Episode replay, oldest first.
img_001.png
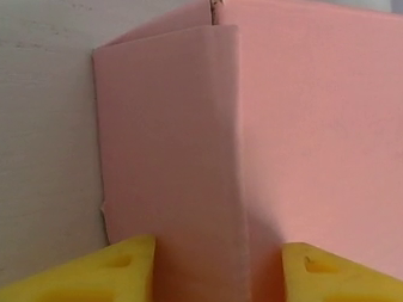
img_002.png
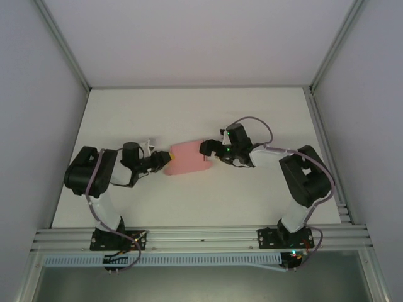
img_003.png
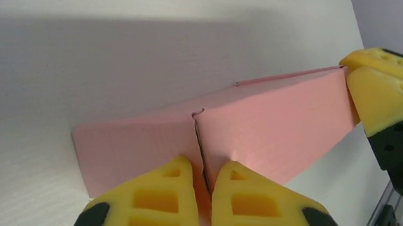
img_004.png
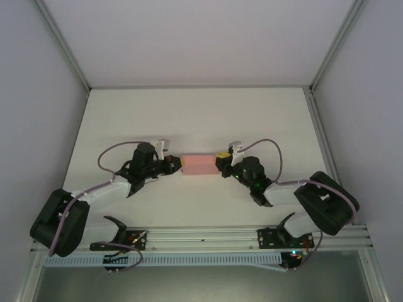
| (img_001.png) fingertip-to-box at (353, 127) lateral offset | right by 0.030 m |
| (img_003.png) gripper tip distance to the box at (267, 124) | 0.033 m |
